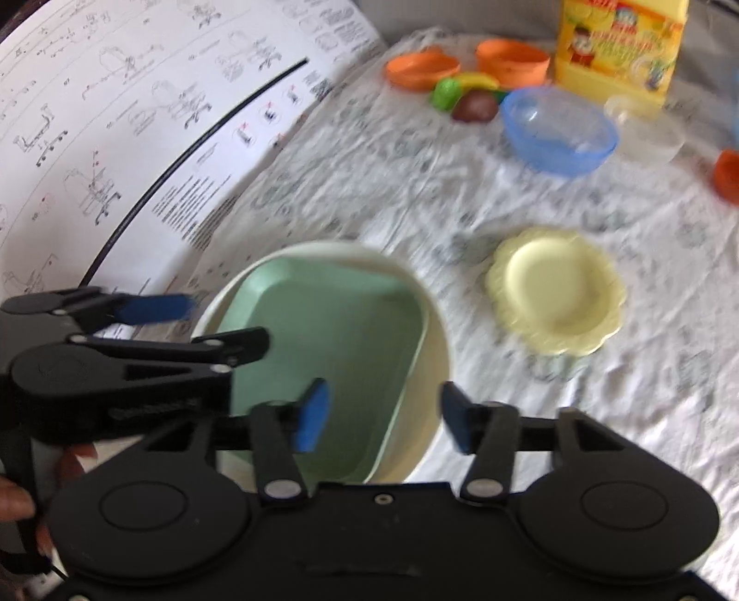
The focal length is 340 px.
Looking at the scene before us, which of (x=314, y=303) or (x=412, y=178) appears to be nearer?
(x=314, y=303)

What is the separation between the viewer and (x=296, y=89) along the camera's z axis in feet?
1.31

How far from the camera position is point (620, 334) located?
0.621 feet

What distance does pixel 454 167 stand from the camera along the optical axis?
0.28 m

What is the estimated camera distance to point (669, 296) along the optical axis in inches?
7.56

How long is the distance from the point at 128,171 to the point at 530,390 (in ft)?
1.43

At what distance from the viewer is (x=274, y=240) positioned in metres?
0.28

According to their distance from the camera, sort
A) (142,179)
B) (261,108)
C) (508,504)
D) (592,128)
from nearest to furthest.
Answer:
(508,504) < (592,128) < (142,179) < (261,108)

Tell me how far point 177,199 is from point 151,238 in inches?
2.07

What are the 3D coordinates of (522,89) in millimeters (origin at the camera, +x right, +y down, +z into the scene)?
(128, -197, 250)

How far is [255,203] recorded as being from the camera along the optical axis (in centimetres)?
31.3

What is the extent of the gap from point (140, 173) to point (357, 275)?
29.2 centimetres

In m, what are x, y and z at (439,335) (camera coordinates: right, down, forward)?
(0.032, 0.017, 0.193)

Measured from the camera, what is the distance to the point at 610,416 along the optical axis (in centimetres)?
16.9

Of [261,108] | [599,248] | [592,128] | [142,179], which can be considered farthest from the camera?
[261,108]

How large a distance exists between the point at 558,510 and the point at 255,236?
0.30 meters

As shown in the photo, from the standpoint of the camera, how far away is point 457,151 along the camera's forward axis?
0.29m

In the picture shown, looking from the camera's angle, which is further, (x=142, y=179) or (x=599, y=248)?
(x=142, y=179)

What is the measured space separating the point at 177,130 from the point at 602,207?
0.45 m

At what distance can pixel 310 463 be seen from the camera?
182 mm

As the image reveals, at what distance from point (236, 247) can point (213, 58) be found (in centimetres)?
28.6

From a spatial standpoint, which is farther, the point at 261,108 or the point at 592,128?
the point at 261,108

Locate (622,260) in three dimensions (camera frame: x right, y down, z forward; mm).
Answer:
(182, -34, 212)
